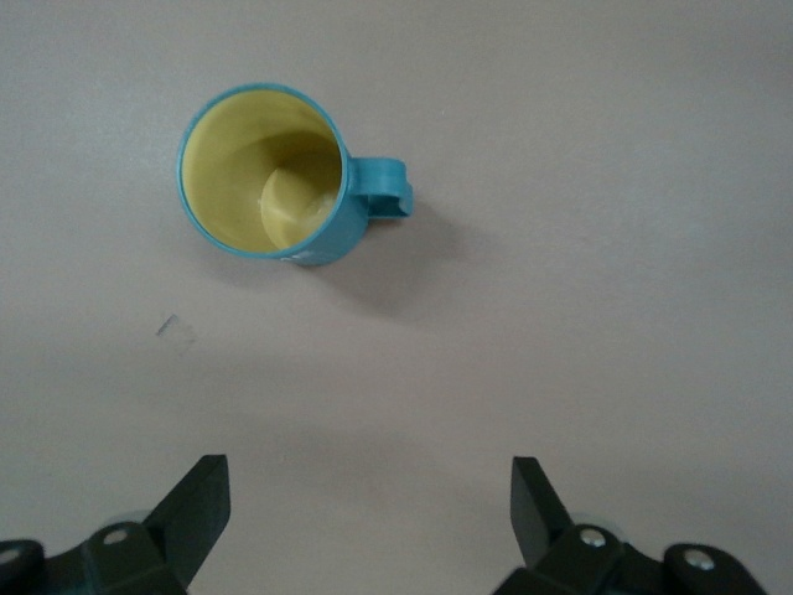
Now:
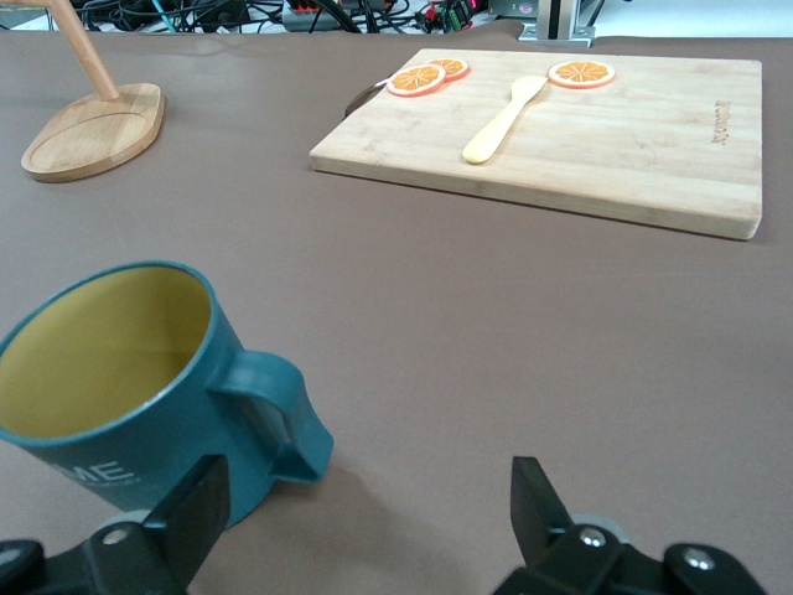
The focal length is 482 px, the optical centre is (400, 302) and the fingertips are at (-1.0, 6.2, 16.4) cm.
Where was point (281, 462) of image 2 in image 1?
[375, 208]
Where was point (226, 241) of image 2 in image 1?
out of view
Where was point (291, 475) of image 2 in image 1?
[384, 214]
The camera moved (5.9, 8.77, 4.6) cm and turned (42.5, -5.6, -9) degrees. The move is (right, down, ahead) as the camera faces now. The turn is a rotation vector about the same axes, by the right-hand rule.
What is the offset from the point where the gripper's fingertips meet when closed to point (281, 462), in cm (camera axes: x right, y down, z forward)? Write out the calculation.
In image 1: (375, 208)
Lens distortion: small
With the camera's turn undone = (375, 208) rotated by (-42.5, 5.6, 9) degrees = (409, 596)
Shift in y = 596 − 462 = 134 px
Pixels from centre = 596 − 302 = 294 px
Depth = (focal length × move down − pixels from centre × move ahead) ÷ shift = (482 × 8.77 − 294 × 4.6) ÷ 134 = (4227.14 − 1352.4) ÷ 134 = 2874.74 ÷ 134 = 21.5 cm
Right of the camera = (x − centre x) × depth ÷ focal length = (281 − 400) × 21.5 ÷ 482 = -5.3 cm
Down from the camera = (y − centre y) × depth ÷ focal length = (462 − 302) × 21.5 ÷ 482 = 7.1 cm
Offset = (right, down, depth) − fingertips = (-5.3, 7.1, 21.5) − (-1.0, 6.2, 16.4) = (-4.3, 0.9, 5.1) cm
Would closing now pinch that exact spot? no
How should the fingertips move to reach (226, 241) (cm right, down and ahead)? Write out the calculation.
In image 1: out of view, so can't triangulate
Depth ≈ 36.4 cm
Right of the camera = (x − centre x) × depth ÷ focal length = (226 − 400) × 36.4 ÷ 482 = -13.1 cm
Down from the camera = (y − centre y) × depth ÷ focal length = (241 − 302) × 36.4 ÷ 482 = -4.6 cm
Offset = (right, down, depth) − fingertips = (-13.1, -4.6, 36.4) − (-1.0, 6.2, 16.4) = (-12.1, -10.8, 20.0) cm
Would closing now pinch that exact spot? no
